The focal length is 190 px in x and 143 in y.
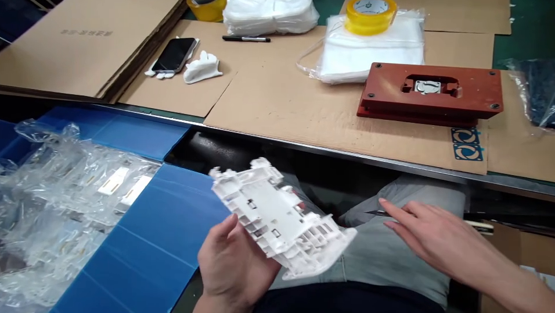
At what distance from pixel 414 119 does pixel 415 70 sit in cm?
11.0

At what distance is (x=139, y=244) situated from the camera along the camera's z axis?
37.3cm

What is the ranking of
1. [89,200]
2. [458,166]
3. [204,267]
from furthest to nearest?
[89,200], [458,166], [204,267]

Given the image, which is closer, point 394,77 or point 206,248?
point 206,248

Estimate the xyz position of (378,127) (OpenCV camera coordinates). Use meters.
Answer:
(0.197, -0.074, 0.341)

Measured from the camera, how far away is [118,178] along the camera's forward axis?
52.2 centimetres

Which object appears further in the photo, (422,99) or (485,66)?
(485,66)

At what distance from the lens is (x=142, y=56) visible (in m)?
0.543

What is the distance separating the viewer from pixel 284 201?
25.4 centimetres

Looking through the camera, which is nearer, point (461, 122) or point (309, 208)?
point (461, 122)

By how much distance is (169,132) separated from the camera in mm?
492

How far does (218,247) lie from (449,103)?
0.417 metres

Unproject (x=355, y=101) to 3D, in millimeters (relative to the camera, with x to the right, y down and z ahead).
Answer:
(164, -151, 378)

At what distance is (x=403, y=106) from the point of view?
301mm

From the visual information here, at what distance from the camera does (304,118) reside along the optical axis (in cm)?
38.5

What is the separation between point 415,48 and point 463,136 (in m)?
0.281

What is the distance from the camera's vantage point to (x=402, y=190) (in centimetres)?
41.5

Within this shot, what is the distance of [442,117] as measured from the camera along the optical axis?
0.291m

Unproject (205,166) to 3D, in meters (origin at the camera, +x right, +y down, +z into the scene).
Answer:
(-0.409, 0.082, 1.149)

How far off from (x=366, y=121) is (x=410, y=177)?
0.767ft

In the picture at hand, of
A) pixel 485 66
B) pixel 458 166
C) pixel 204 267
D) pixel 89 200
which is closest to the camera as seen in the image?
pixel 204 267

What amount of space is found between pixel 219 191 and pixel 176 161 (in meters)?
1.116

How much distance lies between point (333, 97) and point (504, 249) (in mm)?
724
